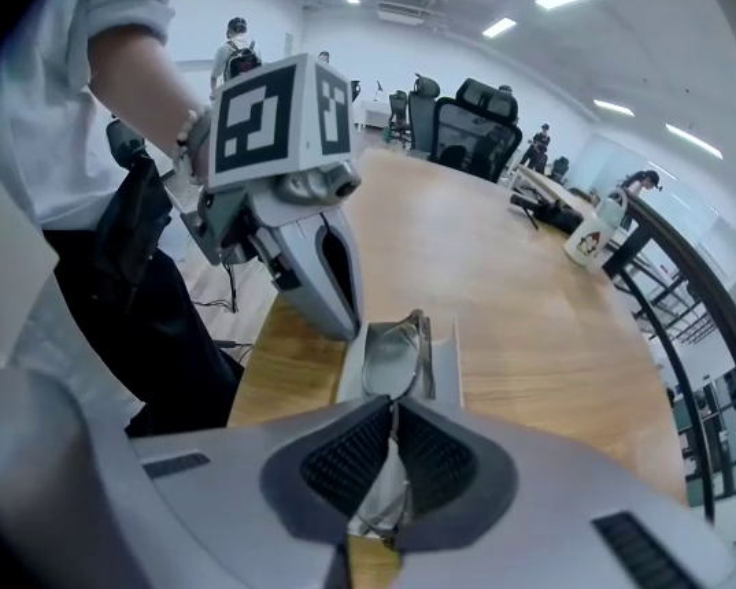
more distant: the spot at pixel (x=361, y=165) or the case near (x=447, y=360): the spot at pixel (x=361, y=165)
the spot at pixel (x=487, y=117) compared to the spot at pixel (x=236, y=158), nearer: the spot at pixel (x=236, y=158)
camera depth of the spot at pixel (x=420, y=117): 1085 millimetres
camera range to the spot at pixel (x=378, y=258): 279 millimetres
